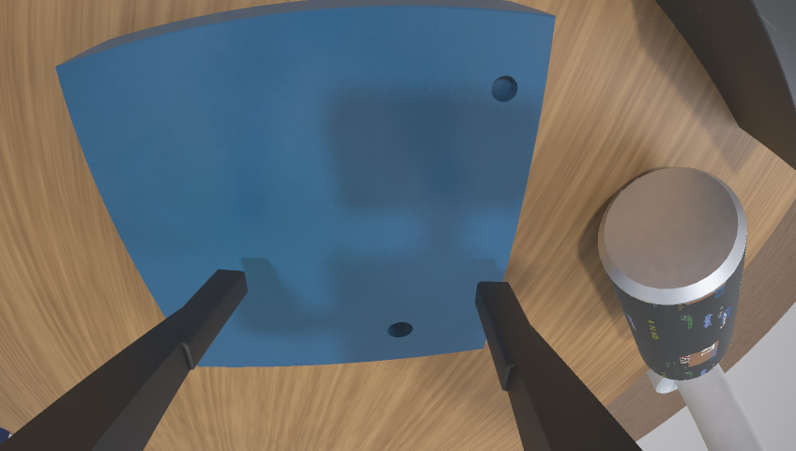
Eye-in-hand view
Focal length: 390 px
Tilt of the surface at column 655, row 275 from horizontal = 90 degrees
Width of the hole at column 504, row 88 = 0.7 cm
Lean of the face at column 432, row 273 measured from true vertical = 90 degrees
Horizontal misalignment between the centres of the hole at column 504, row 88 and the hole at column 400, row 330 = 9.6 cm
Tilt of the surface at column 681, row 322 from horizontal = 29 degrees
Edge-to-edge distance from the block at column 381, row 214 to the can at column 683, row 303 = 4.5 cm
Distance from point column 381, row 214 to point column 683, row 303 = 11.1 cm
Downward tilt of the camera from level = 51 degrees
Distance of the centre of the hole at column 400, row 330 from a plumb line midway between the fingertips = 4.8 cm
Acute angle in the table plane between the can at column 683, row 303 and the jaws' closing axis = 50 degrees
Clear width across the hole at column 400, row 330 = 1.0 cm
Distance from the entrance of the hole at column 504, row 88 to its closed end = 0.4 cm
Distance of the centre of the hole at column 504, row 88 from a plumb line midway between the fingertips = 6.1 cm
